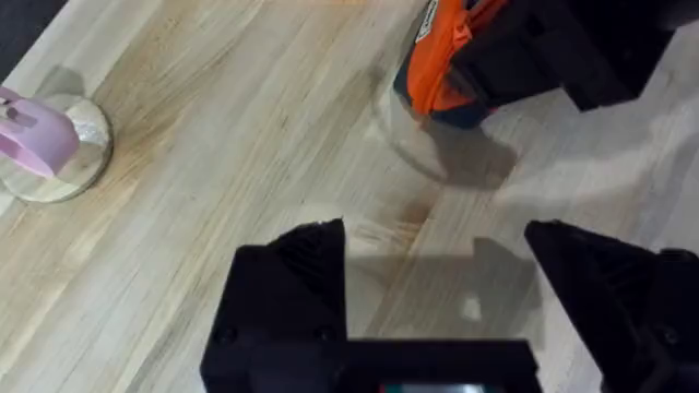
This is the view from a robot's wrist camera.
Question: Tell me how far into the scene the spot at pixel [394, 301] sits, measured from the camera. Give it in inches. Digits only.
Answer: 12.0

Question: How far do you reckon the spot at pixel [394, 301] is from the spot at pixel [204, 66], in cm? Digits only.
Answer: 26.8

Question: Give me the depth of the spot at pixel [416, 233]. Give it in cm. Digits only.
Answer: 31.7

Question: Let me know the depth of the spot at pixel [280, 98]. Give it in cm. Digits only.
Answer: 35.2

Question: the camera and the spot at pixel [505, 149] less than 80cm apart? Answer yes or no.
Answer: yes

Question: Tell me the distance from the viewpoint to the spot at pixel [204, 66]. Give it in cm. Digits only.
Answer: 36.5

